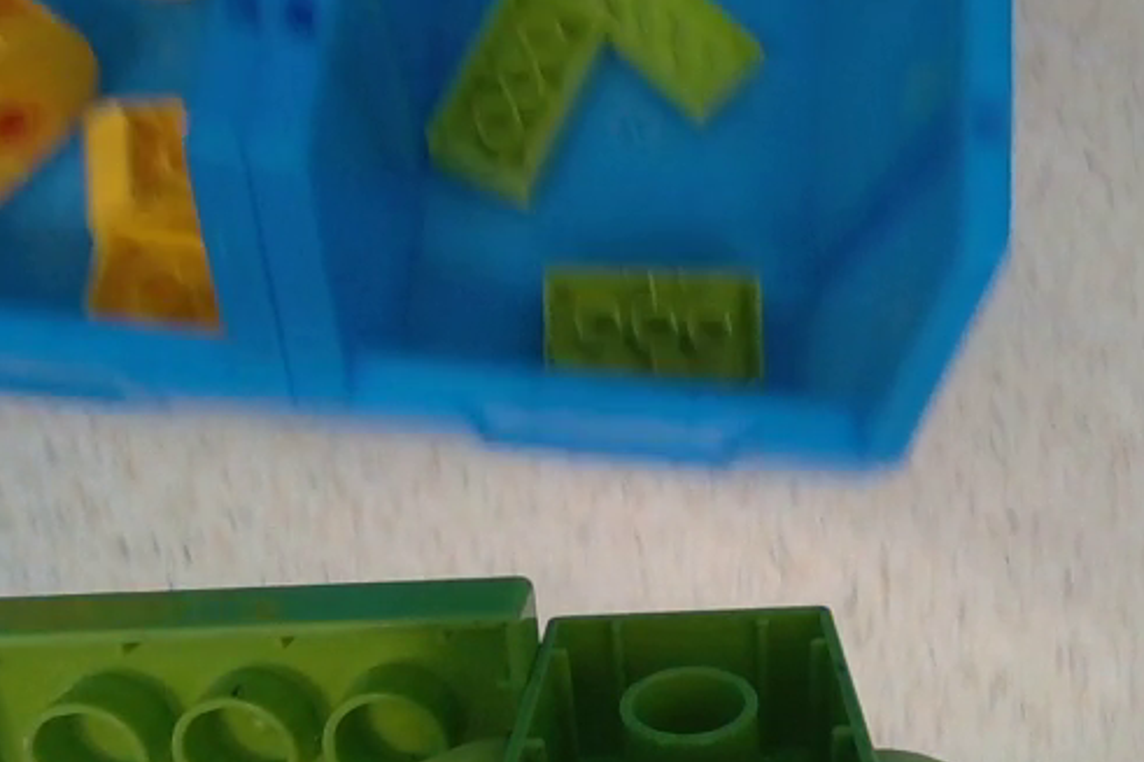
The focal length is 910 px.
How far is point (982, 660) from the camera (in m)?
0.288
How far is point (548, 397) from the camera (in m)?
0.224
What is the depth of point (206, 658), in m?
0.095
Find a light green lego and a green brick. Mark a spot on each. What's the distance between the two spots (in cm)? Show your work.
Light green lego: at (681, 40), depth: about 29.2 cm
Green brick: at (495, 127), depth: about 27.7 cm
Gap across the image: about 6.6 cm
Depth gap = 29.2 - 27.7 = 1.5 cm
Distance = sqrt(gap across the image^2 + depth gap^2) = sqrt(6.6^2 + 1.5^2) = 6.8 cm
